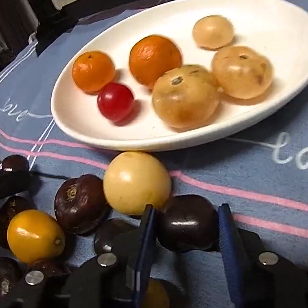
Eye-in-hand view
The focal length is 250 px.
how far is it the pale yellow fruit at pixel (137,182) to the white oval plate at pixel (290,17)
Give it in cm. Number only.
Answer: 20.9
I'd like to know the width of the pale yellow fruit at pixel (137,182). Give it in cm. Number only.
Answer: 4.0
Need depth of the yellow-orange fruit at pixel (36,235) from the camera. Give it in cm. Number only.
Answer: 12.2
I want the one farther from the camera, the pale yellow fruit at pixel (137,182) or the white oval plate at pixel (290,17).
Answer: white oval plate
